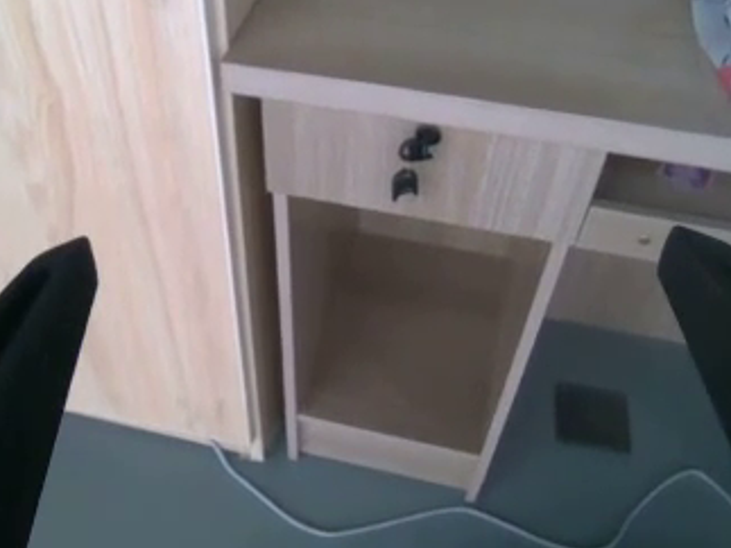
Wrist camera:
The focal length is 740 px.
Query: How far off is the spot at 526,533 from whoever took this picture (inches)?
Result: 41.5
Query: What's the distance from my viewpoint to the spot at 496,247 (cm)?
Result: 119.5
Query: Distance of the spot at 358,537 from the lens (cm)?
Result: 102.6
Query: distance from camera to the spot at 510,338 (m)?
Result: 0.916
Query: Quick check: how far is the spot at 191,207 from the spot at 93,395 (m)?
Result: 0.413
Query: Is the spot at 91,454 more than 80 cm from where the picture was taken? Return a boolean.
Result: true
